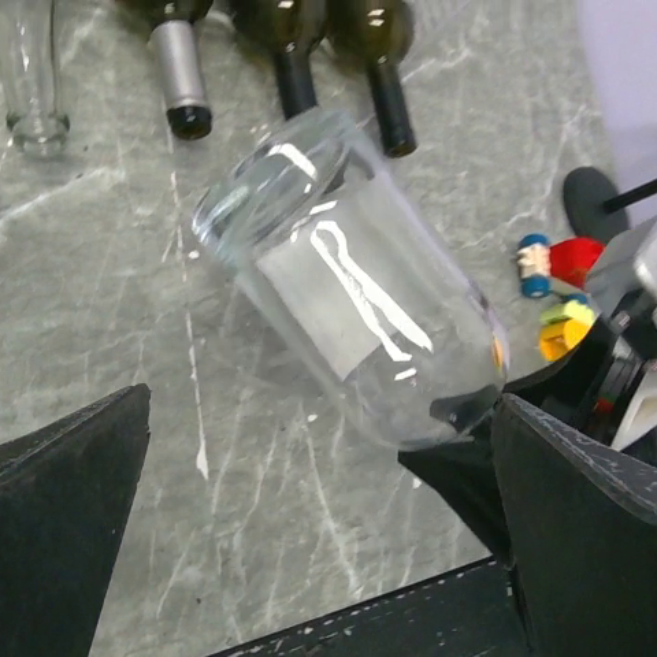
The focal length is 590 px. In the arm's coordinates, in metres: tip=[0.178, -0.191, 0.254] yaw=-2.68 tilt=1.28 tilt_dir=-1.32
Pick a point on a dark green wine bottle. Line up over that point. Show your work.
Dark green wine bottle: pixel (181, 58)
Going straight down, the gripper lands at: (84, 470)
Offset right in the image ≈ 0.007 m
Offset up in the image ≈ 0.254 m
Image right, in the arm's axes = (cos(yaw), sin(yaw)) = (cos(-2.68), sin(-2.68)) = (-0.895, -0.445)
Image up, in the arm's axes = (-sin(yaw), cos(yaw)) = (0.445, -0.895)
Move = offset right × image right + offset up × image up = 0.007 × (-0.895, -0.445) + 0.254 × (0.445, -0.895) = (0.107, -0.230) m
New position = tip + move = (0.178, -0.191) + (0.107, -0.230) = (0.285, -0.421) m
Length of the move = √(0.107² + (-0.230)²) = 0.254 m
Lined up to begin with (within 0.02 m)? 0.254 ≥ 0.02, so no
